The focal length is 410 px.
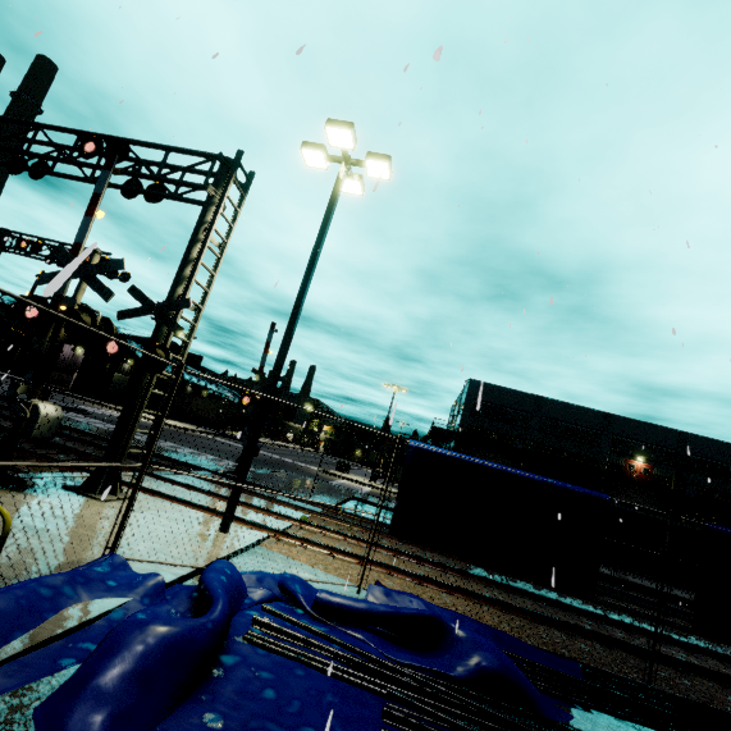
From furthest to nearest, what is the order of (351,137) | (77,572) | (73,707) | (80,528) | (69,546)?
(351,137) → (80,528) → (69,546) → (77,572) → (73,707)

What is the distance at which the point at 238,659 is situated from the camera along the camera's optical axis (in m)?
4.54

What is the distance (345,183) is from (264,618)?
35.4ft

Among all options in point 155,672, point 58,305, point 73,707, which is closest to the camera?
point 73,707

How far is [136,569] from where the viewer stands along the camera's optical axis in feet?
19.6

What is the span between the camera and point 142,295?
975 centimetres

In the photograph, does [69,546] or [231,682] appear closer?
[231,682]

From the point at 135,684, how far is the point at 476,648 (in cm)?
431

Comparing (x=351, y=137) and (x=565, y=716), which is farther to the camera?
(x=351, y=137)

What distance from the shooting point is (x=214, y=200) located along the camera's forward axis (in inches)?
419

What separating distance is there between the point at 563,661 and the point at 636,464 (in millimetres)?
48196

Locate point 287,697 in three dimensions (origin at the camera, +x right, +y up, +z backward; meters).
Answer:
(-0.81, -3.43, -4.15)

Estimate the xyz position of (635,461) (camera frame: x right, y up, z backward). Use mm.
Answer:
(30733, -10949, -46288)

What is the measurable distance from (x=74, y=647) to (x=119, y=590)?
44.4 inches

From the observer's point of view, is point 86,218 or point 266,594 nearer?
point 266,594

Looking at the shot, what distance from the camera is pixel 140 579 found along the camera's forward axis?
550 cm

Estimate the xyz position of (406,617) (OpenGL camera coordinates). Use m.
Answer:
(0.61, -3.77, -6.03)

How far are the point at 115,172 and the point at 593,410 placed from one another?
51.5 m

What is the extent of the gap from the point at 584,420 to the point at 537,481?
46.1m

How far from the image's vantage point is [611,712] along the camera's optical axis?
222 inches

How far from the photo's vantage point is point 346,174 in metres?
11.0

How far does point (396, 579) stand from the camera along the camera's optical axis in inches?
366

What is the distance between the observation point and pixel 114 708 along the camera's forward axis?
3206 millimetres
